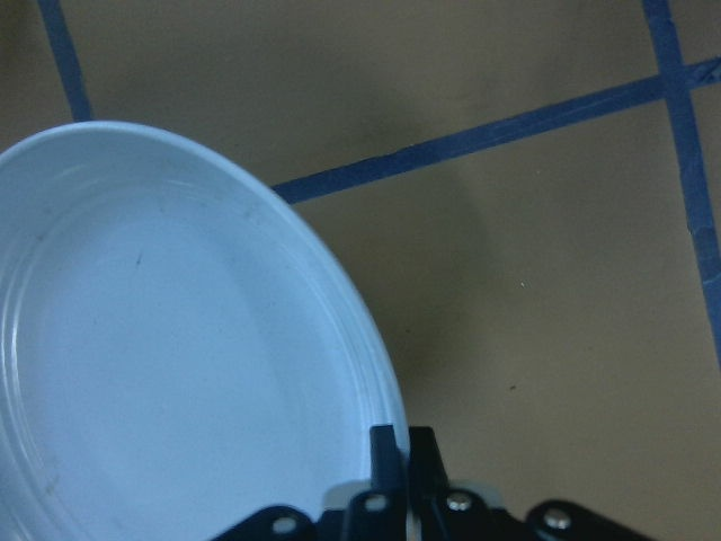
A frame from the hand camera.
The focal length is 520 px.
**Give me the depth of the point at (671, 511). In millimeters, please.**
234

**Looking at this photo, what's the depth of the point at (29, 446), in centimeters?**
21.8

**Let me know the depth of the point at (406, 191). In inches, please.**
8.9

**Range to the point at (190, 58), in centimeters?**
22.6

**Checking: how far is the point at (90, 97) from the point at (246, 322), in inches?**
5.0

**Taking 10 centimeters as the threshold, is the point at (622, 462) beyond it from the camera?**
yes

